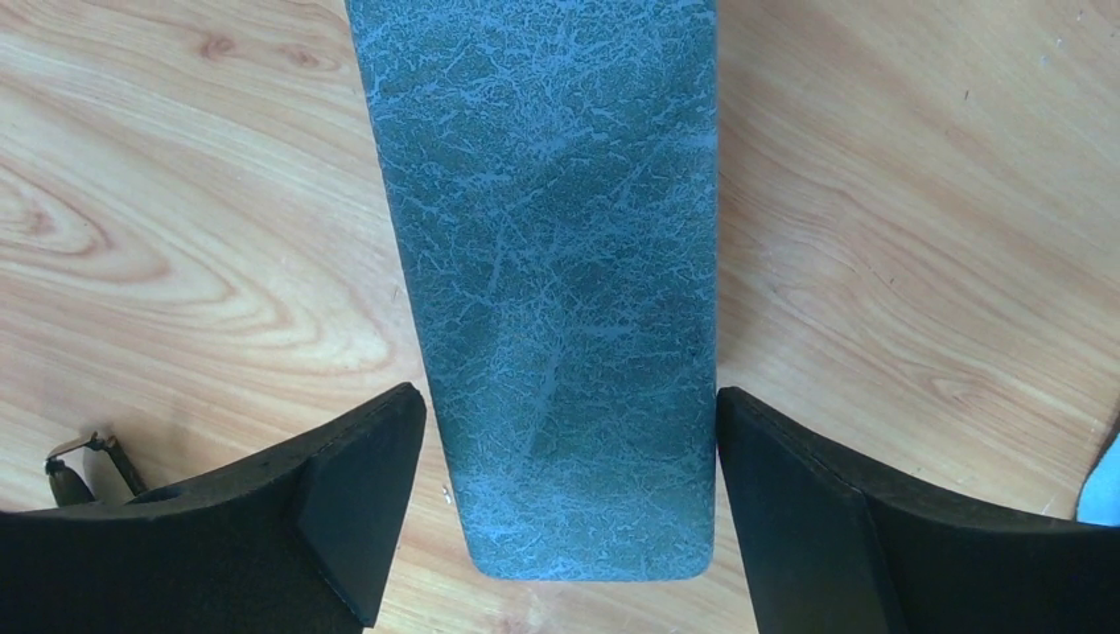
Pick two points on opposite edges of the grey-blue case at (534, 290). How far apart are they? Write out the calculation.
Actual span ≈ 6.4 cm
Endpoints: (408, 290), (715, 290)
Apparent span = 715 - 408 = 307 px
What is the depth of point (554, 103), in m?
0.10
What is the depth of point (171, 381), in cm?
17.8
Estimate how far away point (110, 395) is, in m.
0.18
